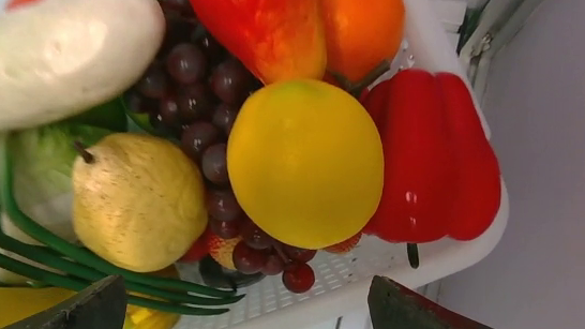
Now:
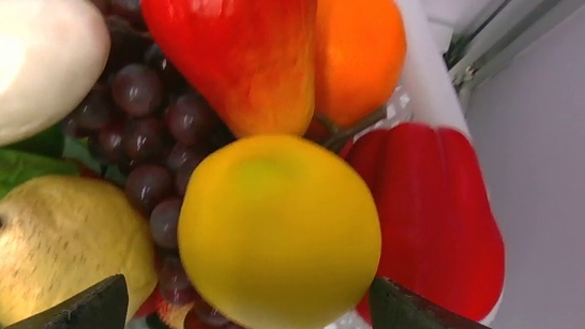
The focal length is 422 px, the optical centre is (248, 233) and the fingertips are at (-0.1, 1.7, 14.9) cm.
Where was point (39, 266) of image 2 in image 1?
[119, 192]
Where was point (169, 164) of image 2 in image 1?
[216, 121]
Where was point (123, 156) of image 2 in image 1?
[178, 120]
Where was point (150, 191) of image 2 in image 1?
[201, 142]
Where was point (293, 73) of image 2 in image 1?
[305, 27]
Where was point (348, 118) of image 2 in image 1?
[358, 72]
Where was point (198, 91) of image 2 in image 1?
[233, 54]
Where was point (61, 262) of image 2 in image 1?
[135, 189]
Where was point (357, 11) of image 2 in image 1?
out of view
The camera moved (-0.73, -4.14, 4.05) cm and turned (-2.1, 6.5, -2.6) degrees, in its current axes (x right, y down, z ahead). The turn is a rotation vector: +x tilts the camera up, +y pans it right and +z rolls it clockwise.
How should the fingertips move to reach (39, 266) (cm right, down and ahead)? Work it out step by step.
In image 1: (119, 192)
Lens distortion: small
With the camera's turn undone = (119, 192) rotated by (2.1, -6.5, 2.6) degrees = (66, 167)
Shift in y = 167 − 266 = -99 px
Pixels from centre = 167 − 233 = -66 px
Depth = (focal length × move down − pixels from centre × move ahead) ÷ shift = (422 × (-4.14) − (-66) × 4.05) ÷ (-99) = (-1747.08 − (-267.3)) ÷ (-99) = -1479.78 ÷ (-99) = 14.9 cm
Right of the camera = (x − centre x) × depth ÷ focal length = (39 − 248) × 14.9 ÷ 422 = -7.4 cm
Down from the camera = (y − centre y) × depth ÷ focal length = (266 − 233) × 14.9 ÷ 422 = 1.2 cm
Offset = (right, down, depth) − fingertips = (-7.4, 1.2, 14.9) − (-0.1, 1.7, 14.9) = (-7.3, -0.5, 0.0) cm
Would the fingertips close on that exact spot? no
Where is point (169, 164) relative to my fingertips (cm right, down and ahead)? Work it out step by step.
In image 1: (216, 121)
Lens distortion: small
With the camera's turn undone = (216, 121) rotated by (2.1, -6.5, 2.6) degrees = (172, 100)
Shift in y = 100 − 164 = -64 px
Pixels from centre = 100 − 233 = -133 px
Depth = (focal length × move down − pixels from centre × move ahead) ÷ shift = (422 × (-4.14) − (-133) × 4.05) ÷ (-64) = (-1747.08 − (-538.65)) ÷ (-64) = -1208.43 ÷ (-64) = 18.9 cm
Right of the camera = (x − centre x) × depth ÷ focal length = (169 − 248) × 18.9 ÷ 422 = -3.5 cm
Down from the camera = (y − centre y) × depth ÷ focal length = (164 − 233) × 18.9 ÷ 422 = -3.1 cm
Offset = (right, down, depth) − fingertips = (-3.5, -3.1, 18.9) − (-0.1, 1.7, 14.9) = (-3.4, -4.8, 4.0) cm
Would the fingertips close on that exact spot? no
